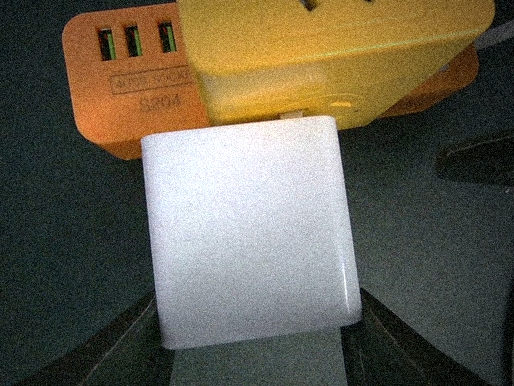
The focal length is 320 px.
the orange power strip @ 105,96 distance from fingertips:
8 cm.
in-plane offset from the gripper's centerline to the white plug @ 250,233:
Left 0 cm, up 3 cm.
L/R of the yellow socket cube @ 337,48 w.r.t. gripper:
Right.
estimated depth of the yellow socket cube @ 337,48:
6 cm.
